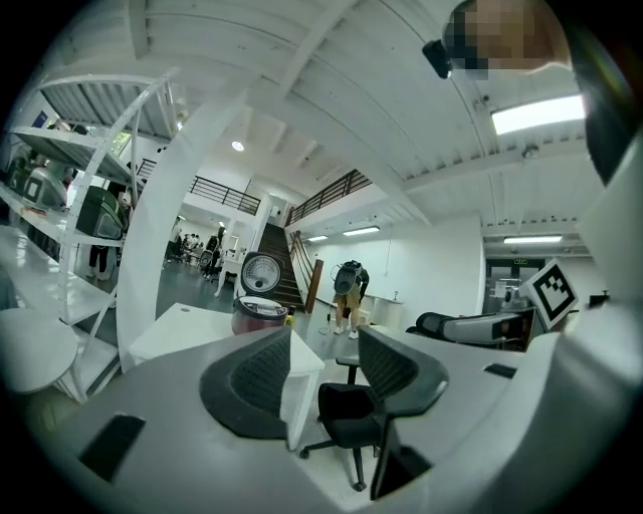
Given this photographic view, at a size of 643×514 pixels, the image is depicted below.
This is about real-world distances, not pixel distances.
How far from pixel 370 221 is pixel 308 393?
381.9cm

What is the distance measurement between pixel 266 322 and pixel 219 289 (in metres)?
2.79

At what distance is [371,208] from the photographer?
114.85 inches

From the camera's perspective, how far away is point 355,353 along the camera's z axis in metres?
1.89

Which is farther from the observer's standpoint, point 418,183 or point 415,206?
point 415,206

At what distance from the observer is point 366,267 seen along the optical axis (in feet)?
13.04

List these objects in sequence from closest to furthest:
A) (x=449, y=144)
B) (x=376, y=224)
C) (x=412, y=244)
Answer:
(x=449, y=144)
(x=412, y=244)
(x=376, y=224)

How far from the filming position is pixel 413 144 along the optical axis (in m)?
1.43

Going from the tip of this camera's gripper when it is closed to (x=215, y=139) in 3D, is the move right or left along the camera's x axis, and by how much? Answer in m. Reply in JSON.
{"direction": "left", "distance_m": 0.949}

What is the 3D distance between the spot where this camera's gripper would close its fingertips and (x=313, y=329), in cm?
270.9

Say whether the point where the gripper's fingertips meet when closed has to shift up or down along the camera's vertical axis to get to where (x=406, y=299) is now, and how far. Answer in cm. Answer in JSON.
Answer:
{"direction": "down", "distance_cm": 88.1}

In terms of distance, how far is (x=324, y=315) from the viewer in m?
3.46

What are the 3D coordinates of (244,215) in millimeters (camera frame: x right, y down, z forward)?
(-3317, -1625, 5699)

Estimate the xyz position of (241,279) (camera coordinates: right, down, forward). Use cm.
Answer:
(-50.4, 15.0, 83.9)

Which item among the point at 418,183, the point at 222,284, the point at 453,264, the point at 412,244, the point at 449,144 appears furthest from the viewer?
the point at 412,244

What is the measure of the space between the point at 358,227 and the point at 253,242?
9.141ft

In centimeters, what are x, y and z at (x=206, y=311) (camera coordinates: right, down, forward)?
(-77.8, 37.4, 80.9)

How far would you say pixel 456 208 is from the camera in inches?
88.32

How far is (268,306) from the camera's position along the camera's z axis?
0.67 meters

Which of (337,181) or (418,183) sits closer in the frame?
(418,183)

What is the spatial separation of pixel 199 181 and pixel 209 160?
3.245 ft

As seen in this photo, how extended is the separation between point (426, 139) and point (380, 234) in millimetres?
2742

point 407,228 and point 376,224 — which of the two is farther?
point 376,224

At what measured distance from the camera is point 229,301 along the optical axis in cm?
264.0

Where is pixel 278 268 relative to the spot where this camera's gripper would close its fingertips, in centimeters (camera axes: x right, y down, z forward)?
(-31.3, 3.7, 85.5)

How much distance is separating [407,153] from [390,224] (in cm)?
228.2

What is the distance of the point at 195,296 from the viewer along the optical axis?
226.7 centimetres
